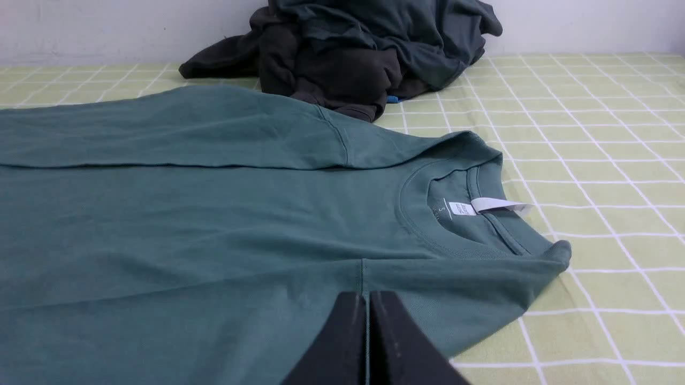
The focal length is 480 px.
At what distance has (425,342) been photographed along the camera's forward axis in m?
0.09

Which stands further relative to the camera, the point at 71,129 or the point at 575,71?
the point at 575,71

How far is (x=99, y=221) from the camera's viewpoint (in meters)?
0.39

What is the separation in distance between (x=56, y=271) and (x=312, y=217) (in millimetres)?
190

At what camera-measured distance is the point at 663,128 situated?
0.53 meters

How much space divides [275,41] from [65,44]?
1.229 feet

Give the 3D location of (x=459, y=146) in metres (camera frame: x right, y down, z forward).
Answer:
(0.101, -0.052, 0.456)

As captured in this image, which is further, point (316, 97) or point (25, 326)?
point (316, 97)

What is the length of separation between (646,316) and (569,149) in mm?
225

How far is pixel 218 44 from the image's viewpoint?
684 mm

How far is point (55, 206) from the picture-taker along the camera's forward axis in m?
0.40

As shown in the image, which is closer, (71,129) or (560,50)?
(71,129)

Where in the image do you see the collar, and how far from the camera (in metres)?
[455,236], 0.362 metres

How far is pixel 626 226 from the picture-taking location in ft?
1.28

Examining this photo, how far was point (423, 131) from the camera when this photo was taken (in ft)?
1.77

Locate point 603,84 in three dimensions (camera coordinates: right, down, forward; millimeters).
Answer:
(328, -153, 637)

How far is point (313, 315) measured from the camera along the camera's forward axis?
308 mm

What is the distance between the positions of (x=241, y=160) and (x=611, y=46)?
0.62 metres
